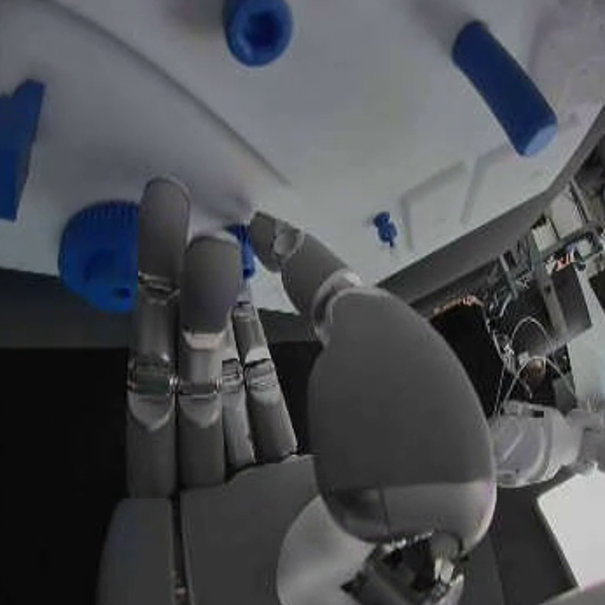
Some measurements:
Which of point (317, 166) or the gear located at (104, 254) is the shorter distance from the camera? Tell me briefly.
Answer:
The gear located at (104, 254), by the look of it.
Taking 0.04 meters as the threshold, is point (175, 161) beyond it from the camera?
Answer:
Yes
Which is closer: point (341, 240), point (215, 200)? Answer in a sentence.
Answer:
I'd say point (215, 200).
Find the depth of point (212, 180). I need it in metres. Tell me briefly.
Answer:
0.091 meters.
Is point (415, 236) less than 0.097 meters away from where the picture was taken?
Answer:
No
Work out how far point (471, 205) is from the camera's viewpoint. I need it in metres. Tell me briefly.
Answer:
About 0.189 meters from the camera.
